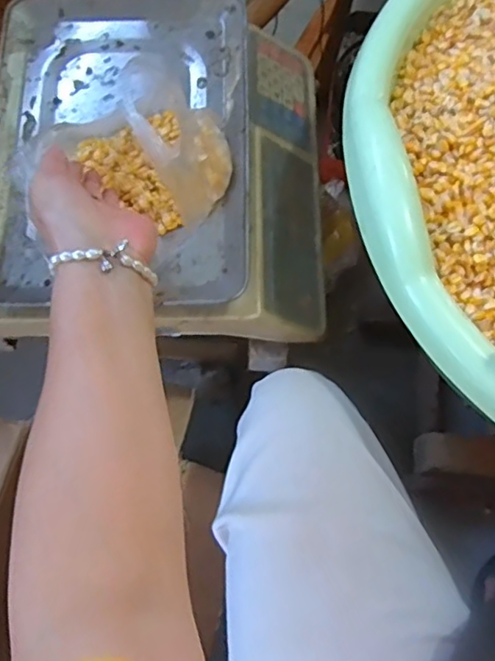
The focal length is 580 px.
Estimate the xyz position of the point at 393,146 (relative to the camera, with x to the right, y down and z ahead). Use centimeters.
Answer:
(10.7, -13.5, 42.5)

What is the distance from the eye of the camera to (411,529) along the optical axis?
0.439 m

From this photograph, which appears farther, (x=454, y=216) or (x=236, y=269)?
(x=236, y=269)

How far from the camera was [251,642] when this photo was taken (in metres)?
0.395

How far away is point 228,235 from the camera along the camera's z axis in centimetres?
50.6

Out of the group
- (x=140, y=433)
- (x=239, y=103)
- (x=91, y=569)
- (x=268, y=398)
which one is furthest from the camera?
(x=239, y=103)

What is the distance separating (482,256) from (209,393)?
581mm

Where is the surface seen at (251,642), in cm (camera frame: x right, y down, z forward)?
(0.3, 21.1, 39.5)

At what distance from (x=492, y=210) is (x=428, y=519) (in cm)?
61.2

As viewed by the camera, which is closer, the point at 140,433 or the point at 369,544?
the point at 140,433

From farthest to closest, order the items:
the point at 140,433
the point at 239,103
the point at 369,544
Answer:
the point at 239,103, the point at 369,544, the point at 140,433

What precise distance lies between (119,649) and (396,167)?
344mm

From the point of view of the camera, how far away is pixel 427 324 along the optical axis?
39.2cm

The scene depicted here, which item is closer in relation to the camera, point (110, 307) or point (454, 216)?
point (110, 307)

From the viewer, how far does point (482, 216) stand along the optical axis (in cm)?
42.6

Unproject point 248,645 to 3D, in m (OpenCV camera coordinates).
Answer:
(0.001, 0.214, 0.396)

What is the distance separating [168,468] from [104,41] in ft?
1.491

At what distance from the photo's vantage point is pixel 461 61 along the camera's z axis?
0.480 meters

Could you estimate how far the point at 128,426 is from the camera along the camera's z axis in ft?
1.008

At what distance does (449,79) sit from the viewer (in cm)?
47.5

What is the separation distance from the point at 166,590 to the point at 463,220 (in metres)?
0.321

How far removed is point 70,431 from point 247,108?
0.402m

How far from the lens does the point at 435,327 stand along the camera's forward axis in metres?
0.390
